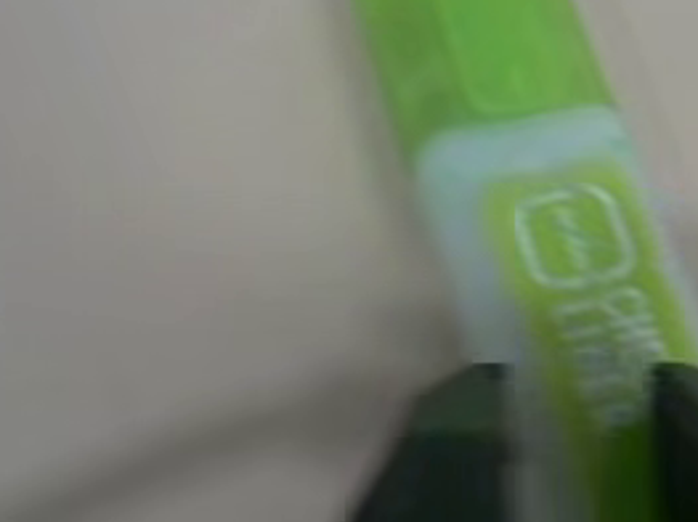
**Which of these is closer to the viewer: the surface at column 627, row 443 or the surface at column 311, row 9? Reply in plain English.**
Of the surface at column 627, row 443 and the surface at column 311, row 9, the shallower in depth is the surface at column 627, row 443.

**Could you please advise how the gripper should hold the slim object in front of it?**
Close the jaws gently on its two long sides and keep it steady while lifting.

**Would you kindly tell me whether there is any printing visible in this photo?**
Yes, there is some blurry, pale printing visible.

**What's the z-distance of the green marker located at column 542, row 284 from the camera? Reply in plain English.**
The distance between the lens and the green marker located at column 542, row 284 is 10.5 cm.

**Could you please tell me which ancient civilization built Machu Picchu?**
Machu Picchu was built by the Inca civilization in the 15th century.

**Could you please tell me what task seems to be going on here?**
The gripper seems to be picking up or placing a slim, long object on a pale surface.

**Range to the surface at column 513, row 96? Reply in plain English.**
Looking through the camera, the surface at column 513, row 96 is about 11.3 cm away.

